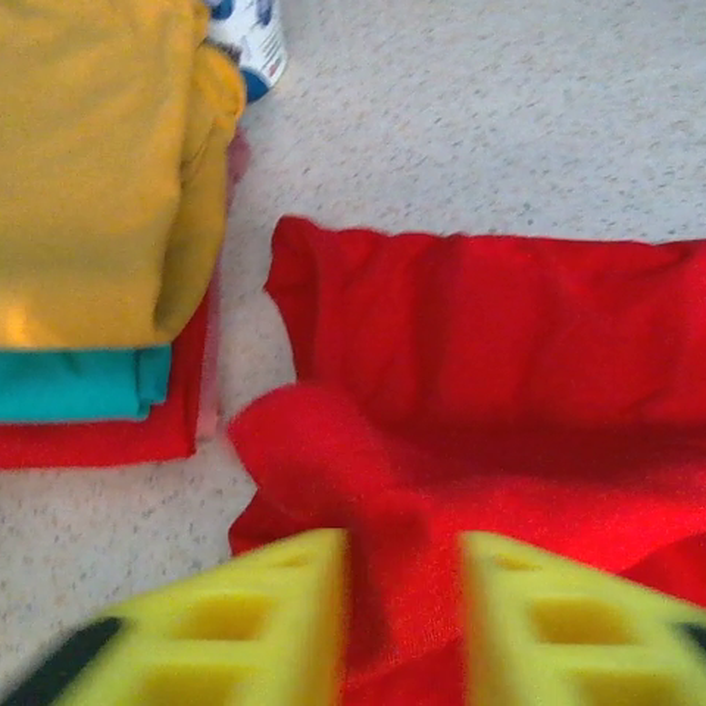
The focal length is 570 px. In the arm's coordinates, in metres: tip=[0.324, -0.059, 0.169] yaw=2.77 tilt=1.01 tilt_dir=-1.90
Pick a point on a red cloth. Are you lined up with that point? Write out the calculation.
Red cloth: pixel (643, 411)
Going straight down, the gripper lands at: (426, 637)
Error right in the image: about 0.099 m
Error up in the image: about 0.090 m
Image right, in the arm's axes = (cos(yaw), sin(yaw)) = (cos(2.77), sin(2.77)) = (-0.932, 0.363)
Image up, in the arm's axes = (-sin(yaw), cos(yaw)) = (-0.363, -0.932)
Move = error right * image right + error up * image up = 0.099 * (-0.932, 0.363) + 0.090 * (-0.363, -0.932) = (-0.125, -0.048) m
Goal = tip + move = (0.324, -0.059) + (-0.125, -0.048) = (0.199, -0.107) m
Length of the move = sqrt((-0.125)^2 + (-0.048)^2) = 0.134 m
Lined up (within 0.02 m)? 0.134 >= 0.02, so no
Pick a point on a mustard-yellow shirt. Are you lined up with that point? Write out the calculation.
Mustard-yellow shirt: pixel (80, 116)
Going straight down, the gripper lands at: (426, 637)
Error right in the image: about -0.139 m
Error up in the image: about 0.188 m
Image right, in the arm's axes = (cos(yaw), sin(yaw)) = (cos(2.77), sin(2.77)) = (-0.932, 0.363)
Image up, in the arm's axes = (-sin(yaw), cos(yaw)) = (-0.363, -0.932)
Move = error right * image right + error up * image up = -0.139 * (-0.932, 0.363) + 0.188 * (-0.363, -0.932) = (0.061, -0.226) m
Goal = tip + move = (0.324, -0.059) + (0.061, -0.226) = (0.385, -0.285) m
Length of the move = sqrt(0.061^2 + (-0.226)^2) = 0.234 m
Lined up (within 0.02 m)? 0.234 >= 0.02, so no
